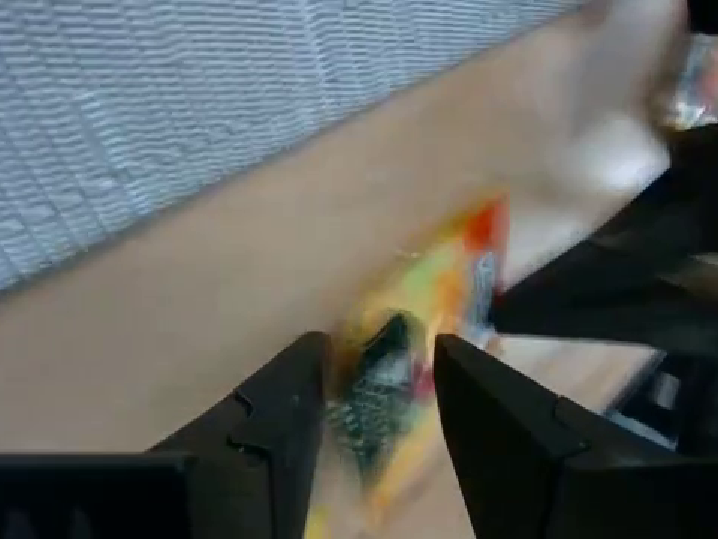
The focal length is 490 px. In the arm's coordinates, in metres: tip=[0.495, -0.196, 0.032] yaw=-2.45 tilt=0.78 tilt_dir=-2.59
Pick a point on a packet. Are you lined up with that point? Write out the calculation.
Packet: pixel (407, 352)
Where the gripper would land if lowered straight down: (345, 335)
Error right in the image ≈ 0.019 m
Error up in the image ≈ -0.012 m
Image right, in the arm's axes = (cos(yaw), sin(yaw)) = (cos(-2.45), sin(-2.45)) = (-0.770, -0.638)
Image up, in the arm's axes = (-sin(yaw), cos(yaw)) = (0.638, -0.770)
Move = error right * image right + error up * image up = 0.019 * (-0.770, -0.638) + (-0.012) * (0.638, -0.770) = (-0.022, -0.003) m
New position = tip + move = (0.495, -0.196) + (-0.022, -0.003) = (0.473, -0.199) m
Length of the move = sqrt((-0.022)^2 + (-0.003)^2) = 0.022 m
Lined up (within 0.02 m)? 0.022 >= 0.02, so no
